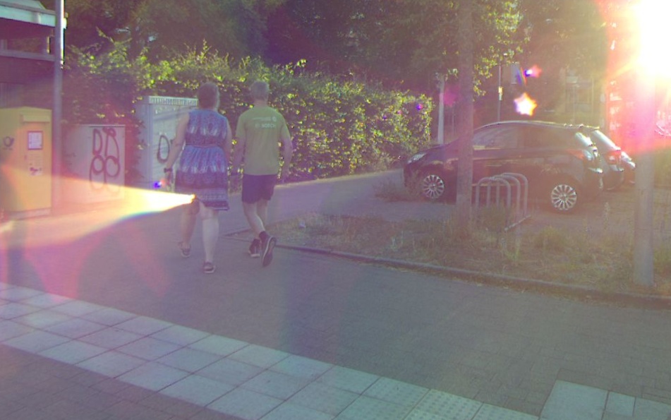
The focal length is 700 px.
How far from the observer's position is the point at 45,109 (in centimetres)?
912

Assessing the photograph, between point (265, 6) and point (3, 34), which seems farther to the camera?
point (265, 6)

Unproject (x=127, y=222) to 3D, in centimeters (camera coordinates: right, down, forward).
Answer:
(-250, 13, 850)

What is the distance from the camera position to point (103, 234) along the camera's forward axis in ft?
25.0

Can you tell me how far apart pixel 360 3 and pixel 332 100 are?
15.4 feet

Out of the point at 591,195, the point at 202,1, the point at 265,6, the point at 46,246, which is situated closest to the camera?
the point at 46,246

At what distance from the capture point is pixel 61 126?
9.16m

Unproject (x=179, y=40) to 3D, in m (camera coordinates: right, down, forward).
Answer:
(-3.72, -3.88, 16.40)

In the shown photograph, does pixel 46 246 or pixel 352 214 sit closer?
pixel 46 246

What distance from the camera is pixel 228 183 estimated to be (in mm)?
6306

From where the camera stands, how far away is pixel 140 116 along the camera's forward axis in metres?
10.2

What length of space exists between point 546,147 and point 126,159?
268 inches

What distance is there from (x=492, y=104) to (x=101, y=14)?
149 ft

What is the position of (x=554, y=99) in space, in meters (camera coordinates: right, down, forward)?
(20.28, -9.76, 63.81)

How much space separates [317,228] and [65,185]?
135 inches

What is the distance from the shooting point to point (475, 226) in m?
8.90

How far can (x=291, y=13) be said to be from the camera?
779 inches

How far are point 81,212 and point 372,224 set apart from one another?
12.4ft

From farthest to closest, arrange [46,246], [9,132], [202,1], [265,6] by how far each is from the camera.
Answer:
[265,6]
[202,1]
[9,132]
[46,246]

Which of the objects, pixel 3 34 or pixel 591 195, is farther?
pixel 591 195

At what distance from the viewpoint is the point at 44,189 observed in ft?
28.7

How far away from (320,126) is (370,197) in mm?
4096

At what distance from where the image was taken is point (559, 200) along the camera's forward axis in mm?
11768
